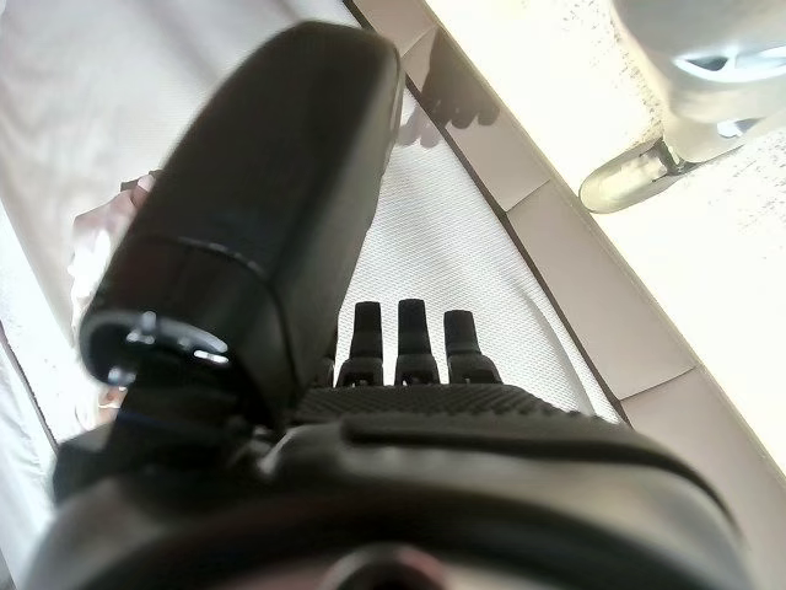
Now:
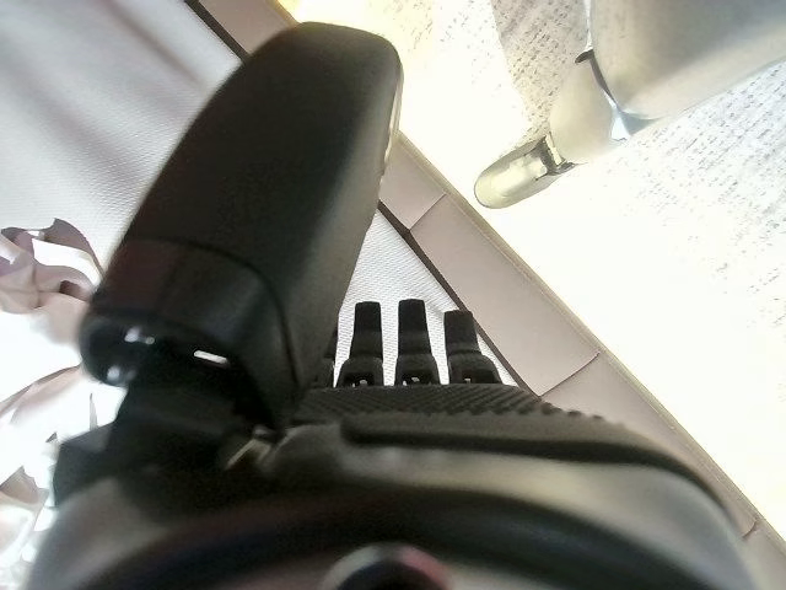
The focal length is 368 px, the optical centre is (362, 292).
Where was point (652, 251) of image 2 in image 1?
[775, 268]
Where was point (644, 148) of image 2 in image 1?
[781, 153]
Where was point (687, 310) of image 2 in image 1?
out of view
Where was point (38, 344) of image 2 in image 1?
hidden
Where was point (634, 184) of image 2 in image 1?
[764, 192]
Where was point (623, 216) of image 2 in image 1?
[745, 226]
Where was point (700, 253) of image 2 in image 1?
out of view
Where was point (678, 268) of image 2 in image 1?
out of view
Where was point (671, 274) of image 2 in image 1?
out of view
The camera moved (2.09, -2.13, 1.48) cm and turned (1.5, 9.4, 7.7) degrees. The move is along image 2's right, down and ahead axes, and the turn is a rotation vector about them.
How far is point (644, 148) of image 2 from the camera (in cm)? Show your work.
Same point in image 1: (781, 153)
Lens distortion: too large to triangulate
Depth by eye ≈ 47.8 cm
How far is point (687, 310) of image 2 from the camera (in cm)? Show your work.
Same point in image 1: out of view, so can't triangulate
Depth by eye ≈ 48.6 cm
